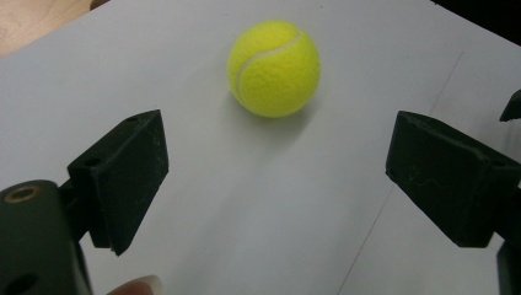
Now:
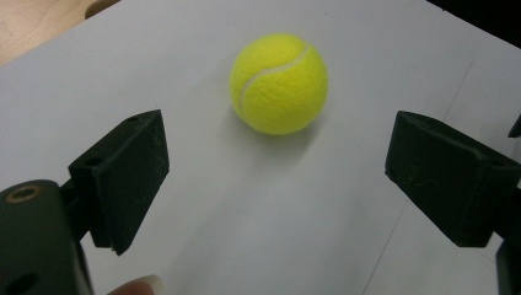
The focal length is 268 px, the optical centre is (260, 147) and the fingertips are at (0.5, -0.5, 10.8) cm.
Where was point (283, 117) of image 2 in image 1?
[277, 98]
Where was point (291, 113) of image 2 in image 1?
[285, 94]
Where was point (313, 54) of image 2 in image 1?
[306, 39]
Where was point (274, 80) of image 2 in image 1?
[269, 62]
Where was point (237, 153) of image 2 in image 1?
[235, 135]
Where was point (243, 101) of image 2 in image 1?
[241, 84]
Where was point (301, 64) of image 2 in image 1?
[294, 48]
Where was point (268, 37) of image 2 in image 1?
[264, 23]
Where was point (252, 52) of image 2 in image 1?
[249, 37]
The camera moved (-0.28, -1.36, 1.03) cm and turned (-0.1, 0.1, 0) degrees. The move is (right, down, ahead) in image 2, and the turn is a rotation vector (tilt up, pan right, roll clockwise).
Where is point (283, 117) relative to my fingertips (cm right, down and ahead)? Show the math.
Same point in image 1: (277, 98)
Lens distortion: small
Corrected for the turn = (277, 98) rotated by (0.1, -0.1, 0) degrees = (277, 98)
Parallax in y = 98 - 117 = -19 px
Pixels from centre = 98 - 147 = -49 px
Depth = (focal length · move down - pixels from centre · move ahead) / parallax = (268 · (-1.36) - (-49) · 1.03) / (-19) = (-364.48 - (-50.47)) / (-19) = -314.01 / (-19) = 16.5 cm
Right of the camera = (x - centre x) · depth / focal length = (283 - 260) · 16.5 / 268 = 1.4 cm
Down from the camera = (y - centre y) · depth / focal length = (117 - 147) · 16.5 / 268 = -1.8 cm
From the fingertips = (right, down, depth) - fingertips = (1.4, -1.8, 16.5) - (0.5, -0.5, 10.8) = (0.9, -1.3, 5.7) cm
Between the fingers? no
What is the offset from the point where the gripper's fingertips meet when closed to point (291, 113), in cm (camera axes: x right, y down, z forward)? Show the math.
Same point in image 1: (285, 94)
Lens distortion: small
Corrected for the turn = (285, 94) rotated by (0.1, -0.1, 0) degrees = (285, 94)
Parallax in y = 94 - 113 = -19 px
Pixels from centre = 94 - 147 = -53 px
Depth = (focal length · move down - pixels from centre · move ahead) / parallax = (268 · (-1.36) - (-53) · 1.03) / (-19) = (-364.48 - (-54.59)) / (-19) = -309.89 / (-19) = 16.3 cm
Right of the camera = (x - centre x) · depth / focal length = (291 - 260) · 16.3 / 268 = 1.9 cm
Down from the camera = (y - centre y) · depth / focal length = (113 - 147) · 16.3 / 268 = -2.1 cm
From the fingertips = (right, down, depth) - fingertips = (1.9, -2.1, 16.3) - (0.5, -0.5, 10.8) = (1.4, -1.6, 5.5) cm
Between the fingers? no
